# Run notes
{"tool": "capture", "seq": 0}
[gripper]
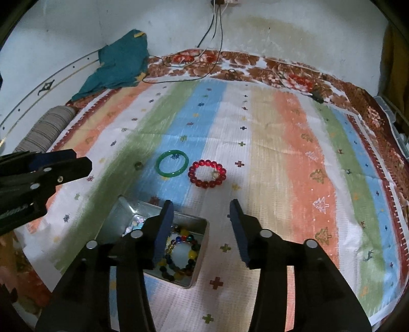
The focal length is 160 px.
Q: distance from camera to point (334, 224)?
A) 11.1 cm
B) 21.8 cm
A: B) 21.8 cm
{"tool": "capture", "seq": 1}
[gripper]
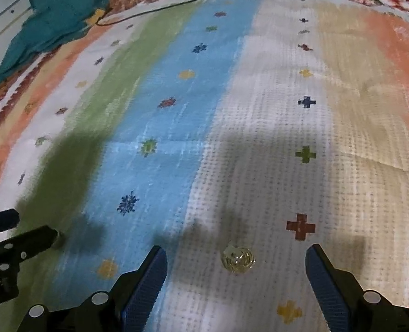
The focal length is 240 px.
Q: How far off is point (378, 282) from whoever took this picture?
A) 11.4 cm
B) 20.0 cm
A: A) 11.4 cm
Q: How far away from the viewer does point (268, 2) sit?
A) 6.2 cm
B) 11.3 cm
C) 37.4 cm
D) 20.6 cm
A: C) 37.4 cm
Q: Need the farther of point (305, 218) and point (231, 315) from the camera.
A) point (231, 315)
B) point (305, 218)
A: B) point (305, 218)
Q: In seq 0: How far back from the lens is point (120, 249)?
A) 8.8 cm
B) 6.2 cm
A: B) 6.2 cm
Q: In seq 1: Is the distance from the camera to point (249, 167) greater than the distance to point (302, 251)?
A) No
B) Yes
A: B) Yes
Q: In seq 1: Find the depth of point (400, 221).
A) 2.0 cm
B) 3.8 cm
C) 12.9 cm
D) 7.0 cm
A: C) 12.9 cm
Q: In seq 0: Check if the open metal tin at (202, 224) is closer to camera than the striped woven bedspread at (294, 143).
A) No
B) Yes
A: B) Yes
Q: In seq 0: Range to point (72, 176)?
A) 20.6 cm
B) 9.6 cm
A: B) 9.6 cm
